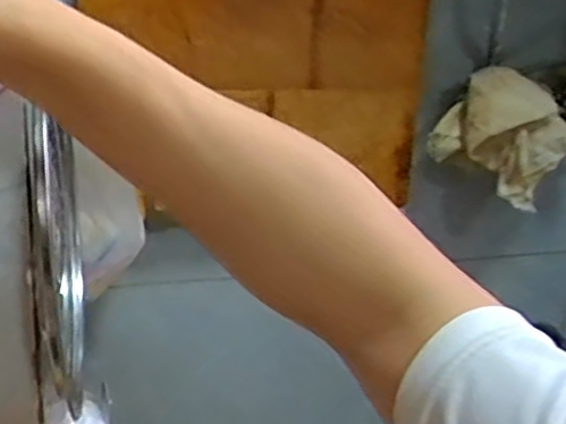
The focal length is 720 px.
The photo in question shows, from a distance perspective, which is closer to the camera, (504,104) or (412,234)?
(412,234)

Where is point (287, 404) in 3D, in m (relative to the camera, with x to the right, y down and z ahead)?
(0.006, 0.258, 0.970)

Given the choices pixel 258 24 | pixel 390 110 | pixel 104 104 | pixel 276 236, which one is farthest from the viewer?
pixel 390 110

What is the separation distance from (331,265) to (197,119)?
9.5 centimetres

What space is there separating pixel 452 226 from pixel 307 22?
0.39 metres

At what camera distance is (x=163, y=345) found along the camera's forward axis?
91.3cm

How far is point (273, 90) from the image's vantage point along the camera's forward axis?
82.3 cm

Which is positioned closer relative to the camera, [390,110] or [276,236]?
[276,236]

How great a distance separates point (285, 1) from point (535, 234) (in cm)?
51.0

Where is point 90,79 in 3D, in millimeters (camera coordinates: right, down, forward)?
(-75, -52, 280)

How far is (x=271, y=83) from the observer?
81.7 cm

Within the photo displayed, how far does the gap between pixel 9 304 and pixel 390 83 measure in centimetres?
54.9

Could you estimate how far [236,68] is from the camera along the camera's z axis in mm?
804

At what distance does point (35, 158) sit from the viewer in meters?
0.39

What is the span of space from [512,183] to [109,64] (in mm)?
649

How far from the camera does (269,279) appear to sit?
1.140ft

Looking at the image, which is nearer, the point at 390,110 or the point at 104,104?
the point at 104,104

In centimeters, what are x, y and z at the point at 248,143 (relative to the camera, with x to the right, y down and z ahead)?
(-1.5, -3.0, 31.9)

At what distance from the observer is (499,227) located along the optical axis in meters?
1.03

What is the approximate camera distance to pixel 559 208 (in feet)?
3.32

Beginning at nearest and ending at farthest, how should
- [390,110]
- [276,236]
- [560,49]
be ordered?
[276,236]
[390,110]
[560,49]

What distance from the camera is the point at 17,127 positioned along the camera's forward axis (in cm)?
37.7

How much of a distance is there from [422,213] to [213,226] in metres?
0.72
